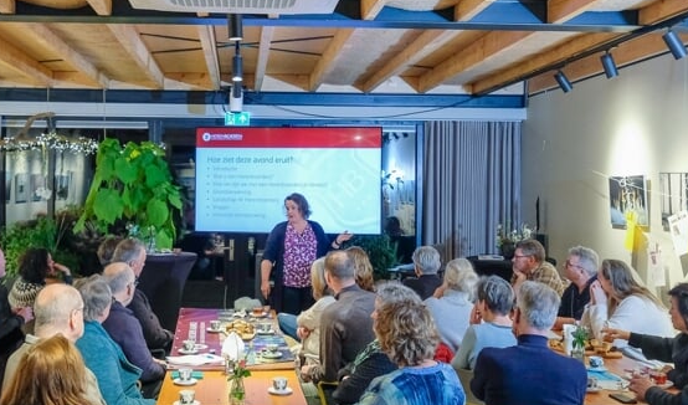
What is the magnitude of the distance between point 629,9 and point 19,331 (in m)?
4.36

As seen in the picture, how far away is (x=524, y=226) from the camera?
8348 millimetres

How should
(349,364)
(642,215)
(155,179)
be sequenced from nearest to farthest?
(349,364) → (642,215) → (155,179)

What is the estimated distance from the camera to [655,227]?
19.9 feet

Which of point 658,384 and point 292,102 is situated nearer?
point 658,384

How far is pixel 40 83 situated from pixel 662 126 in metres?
5.96

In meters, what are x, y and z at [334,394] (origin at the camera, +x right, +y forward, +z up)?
(-0.05, 3.24, -0.83)

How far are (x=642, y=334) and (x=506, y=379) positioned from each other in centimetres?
181

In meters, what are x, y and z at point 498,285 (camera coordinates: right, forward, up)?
(0.77, 3.85, -0.41)

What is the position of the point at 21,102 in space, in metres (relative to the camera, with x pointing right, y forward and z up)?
(-3.66, 8.04, 1.14)

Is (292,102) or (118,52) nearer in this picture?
(118,52)

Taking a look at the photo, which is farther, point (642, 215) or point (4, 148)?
point (4, 148)

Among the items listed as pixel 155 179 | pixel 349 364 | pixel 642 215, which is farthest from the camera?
pixel 155 179

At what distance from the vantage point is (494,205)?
885cm

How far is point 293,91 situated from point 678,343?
5.40m

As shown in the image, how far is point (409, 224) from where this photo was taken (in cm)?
877

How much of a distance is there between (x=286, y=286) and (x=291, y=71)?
2.65 m

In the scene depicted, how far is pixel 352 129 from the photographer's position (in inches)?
326

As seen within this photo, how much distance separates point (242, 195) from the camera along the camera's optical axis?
8.26 meters

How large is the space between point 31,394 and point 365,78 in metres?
6.49

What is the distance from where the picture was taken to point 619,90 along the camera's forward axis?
21.7ft

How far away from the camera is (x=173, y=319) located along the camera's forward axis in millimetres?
6650

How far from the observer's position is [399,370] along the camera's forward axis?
277cm
